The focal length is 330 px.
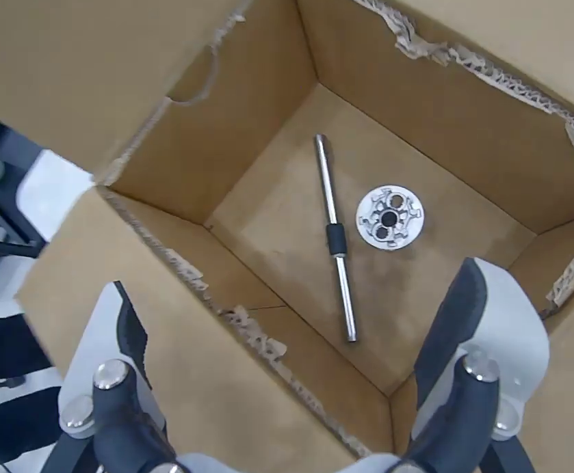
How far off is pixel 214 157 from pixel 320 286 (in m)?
0.173

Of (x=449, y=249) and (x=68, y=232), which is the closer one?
(x=68, y=232)

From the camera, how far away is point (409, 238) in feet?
1.098

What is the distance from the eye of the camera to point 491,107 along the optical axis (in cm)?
20.9

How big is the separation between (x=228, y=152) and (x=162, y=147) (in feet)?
0.257

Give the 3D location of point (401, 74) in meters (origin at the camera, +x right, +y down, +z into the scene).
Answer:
(0.088, -0.125, 0.253)

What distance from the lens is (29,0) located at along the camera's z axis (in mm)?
191

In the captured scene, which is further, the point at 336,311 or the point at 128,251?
the point at 336,311

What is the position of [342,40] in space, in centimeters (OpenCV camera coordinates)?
(4.5, -16.4, 27.7)

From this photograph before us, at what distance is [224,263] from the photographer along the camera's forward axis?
0.327 m

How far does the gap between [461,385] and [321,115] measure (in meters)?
0.355

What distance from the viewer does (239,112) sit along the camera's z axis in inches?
12.72

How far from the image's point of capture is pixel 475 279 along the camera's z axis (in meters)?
0.086

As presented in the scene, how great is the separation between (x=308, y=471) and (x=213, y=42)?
0.300 meters

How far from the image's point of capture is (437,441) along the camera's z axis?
0.063 m

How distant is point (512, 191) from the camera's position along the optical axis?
0.269 metres
